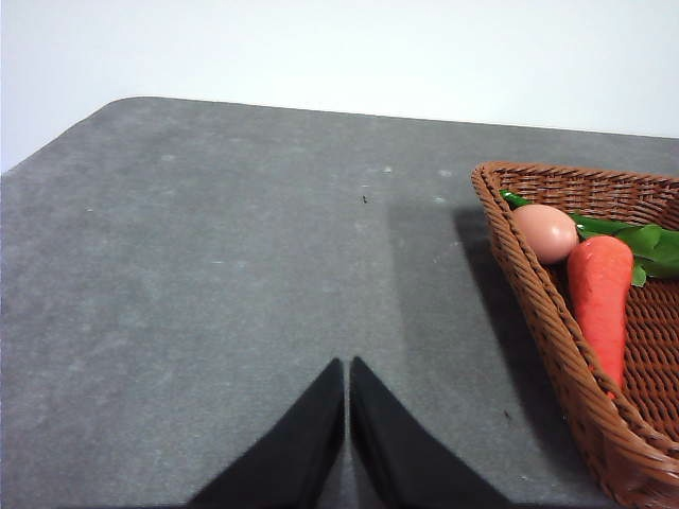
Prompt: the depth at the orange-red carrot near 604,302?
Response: I'd say 288 mm.

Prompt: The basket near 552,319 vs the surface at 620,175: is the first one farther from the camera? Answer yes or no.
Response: No

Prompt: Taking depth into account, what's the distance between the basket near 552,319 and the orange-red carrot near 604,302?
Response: Just about 72 mm.

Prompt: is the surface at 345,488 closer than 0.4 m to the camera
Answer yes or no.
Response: Yes

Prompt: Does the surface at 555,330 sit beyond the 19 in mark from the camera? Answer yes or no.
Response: No

